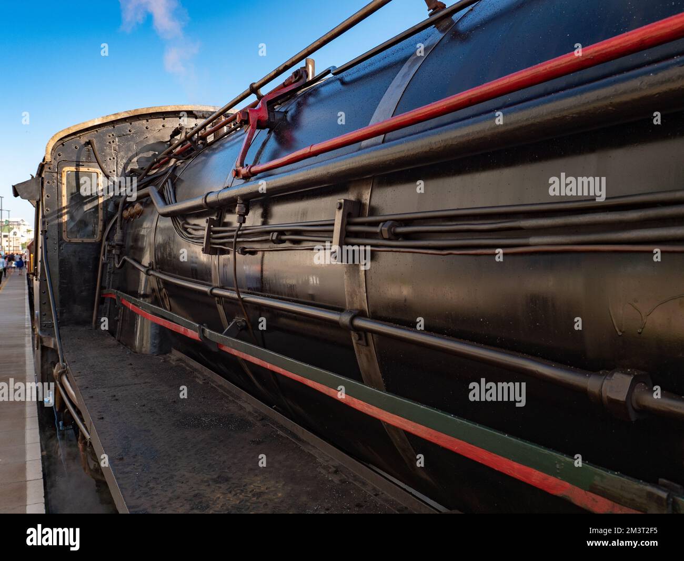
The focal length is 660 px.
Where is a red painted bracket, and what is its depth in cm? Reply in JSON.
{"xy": [264, 118], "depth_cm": 318.1}
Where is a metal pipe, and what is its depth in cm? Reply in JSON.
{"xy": [399, 332], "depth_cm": 219.1}
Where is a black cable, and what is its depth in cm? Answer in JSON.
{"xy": [235, 281], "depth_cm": 309.3}
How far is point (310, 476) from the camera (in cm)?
274.8
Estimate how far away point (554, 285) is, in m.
1.842
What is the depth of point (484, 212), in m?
1.949
